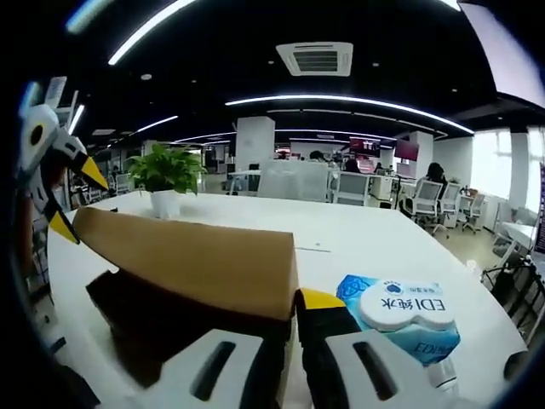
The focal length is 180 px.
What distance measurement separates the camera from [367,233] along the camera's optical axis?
2.002ft

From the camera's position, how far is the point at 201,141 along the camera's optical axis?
544.9 centimetres

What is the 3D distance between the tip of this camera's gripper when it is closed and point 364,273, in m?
0.316

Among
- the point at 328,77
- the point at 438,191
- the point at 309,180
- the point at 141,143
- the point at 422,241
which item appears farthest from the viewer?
the point at 141,143

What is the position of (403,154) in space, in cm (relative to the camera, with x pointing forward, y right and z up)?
(273.1, 220.8, 100.7)

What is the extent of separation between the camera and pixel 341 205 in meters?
0.998

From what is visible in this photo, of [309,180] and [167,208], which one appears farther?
[309,180]

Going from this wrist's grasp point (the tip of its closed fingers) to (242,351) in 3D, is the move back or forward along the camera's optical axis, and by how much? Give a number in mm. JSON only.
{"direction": "back", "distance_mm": 80}

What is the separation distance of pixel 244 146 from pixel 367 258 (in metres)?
5.628

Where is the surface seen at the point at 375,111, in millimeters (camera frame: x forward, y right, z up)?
(4007, 2525, 2708)

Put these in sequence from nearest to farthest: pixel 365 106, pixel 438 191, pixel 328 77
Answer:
1. pixel 438 191
2. pixel 328 77
3. pixel 365 106

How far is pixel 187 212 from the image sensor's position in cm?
76.4

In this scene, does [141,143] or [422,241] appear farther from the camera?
[141,143]

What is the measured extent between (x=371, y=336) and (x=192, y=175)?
2.741 feet

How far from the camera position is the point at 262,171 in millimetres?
1247

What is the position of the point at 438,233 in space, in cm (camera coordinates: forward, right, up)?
(241.4, 286.9, -46.1)

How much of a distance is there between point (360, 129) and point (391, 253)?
5666 mm

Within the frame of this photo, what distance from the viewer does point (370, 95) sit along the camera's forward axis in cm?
293.2

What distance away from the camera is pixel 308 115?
5032 mm

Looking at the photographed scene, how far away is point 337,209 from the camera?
91.8 cm

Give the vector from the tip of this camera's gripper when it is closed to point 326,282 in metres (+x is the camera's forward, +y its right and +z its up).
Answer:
(0.223, 0.076, -0.101)

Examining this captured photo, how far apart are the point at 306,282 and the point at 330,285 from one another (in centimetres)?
5.0

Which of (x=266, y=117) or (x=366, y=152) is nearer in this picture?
(x=366, y=152)

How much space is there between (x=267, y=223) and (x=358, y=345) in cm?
63.8

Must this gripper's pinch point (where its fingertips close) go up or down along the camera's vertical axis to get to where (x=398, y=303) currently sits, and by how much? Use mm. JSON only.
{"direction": "down", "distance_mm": 33}

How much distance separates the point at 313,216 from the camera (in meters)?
0.781

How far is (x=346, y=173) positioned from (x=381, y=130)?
155.64 inches
